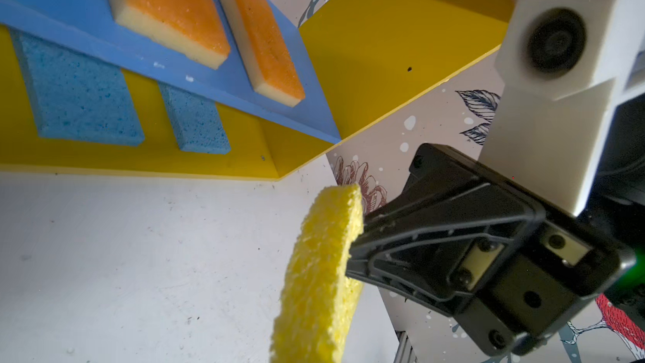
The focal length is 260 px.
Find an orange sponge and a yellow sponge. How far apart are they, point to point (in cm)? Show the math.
Orange sponge: pixel (168, 11), depth ≈ 15.4 cm
Yellow sponge: pixel (300, 352), depth ≈ 6.6 cm
Difference in the image plane ≈ 16.4 cm
Depth difference = 15.4 - 6.6 = 8.8 cm
Total distance = sqrt(difference in the image plane^2 + depth difference^2) = sqrt(16.4^2 + 8.8^2) = 18.6 cm
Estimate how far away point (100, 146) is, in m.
0.242
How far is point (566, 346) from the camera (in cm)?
58.3
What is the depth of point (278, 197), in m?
0.479
